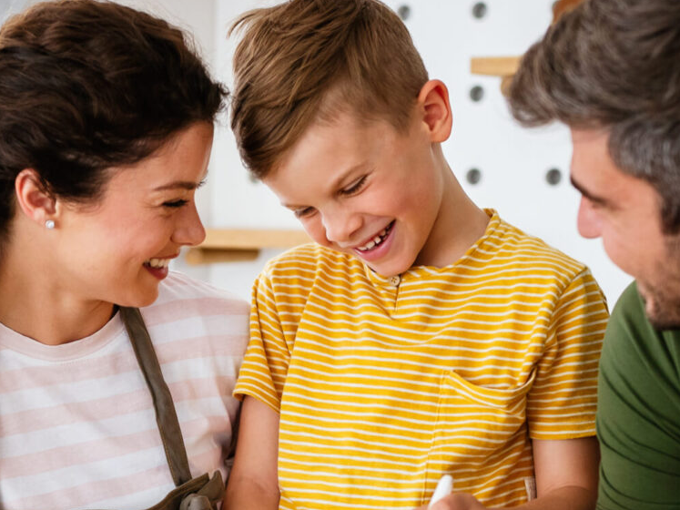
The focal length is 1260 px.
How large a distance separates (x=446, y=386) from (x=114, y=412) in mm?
376

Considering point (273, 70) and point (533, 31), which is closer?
point (273, 70)

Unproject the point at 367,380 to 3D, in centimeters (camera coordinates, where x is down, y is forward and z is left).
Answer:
(13, 131, -3)

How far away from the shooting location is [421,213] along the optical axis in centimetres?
127

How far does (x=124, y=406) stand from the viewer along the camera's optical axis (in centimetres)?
139

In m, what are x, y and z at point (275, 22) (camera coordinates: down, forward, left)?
(-0.24, 1.30, 0.07)

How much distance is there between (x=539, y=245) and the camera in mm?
1322

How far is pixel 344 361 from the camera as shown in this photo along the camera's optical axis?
1.34m

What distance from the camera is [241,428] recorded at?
142 centimetres

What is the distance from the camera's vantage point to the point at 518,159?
243cm

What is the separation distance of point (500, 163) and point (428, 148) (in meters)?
1.18

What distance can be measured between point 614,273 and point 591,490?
1052 mm

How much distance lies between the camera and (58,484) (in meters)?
1.34

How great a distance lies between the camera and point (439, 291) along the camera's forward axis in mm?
1315

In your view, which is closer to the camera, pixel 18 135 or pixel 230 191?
pixel 18 135

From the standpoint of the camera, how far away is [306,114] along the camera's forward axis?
1.23m

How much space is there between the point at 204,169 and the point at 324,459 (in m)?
0.33

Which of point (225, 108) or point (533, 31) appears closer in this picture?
point (225, 108)

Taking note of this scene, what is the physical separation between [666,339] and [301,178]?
0.38 m

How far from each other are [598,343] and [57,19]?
64cm

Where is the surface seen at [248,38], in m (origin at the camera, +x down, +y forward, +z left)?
(-0.22, 1.31, 0.10)
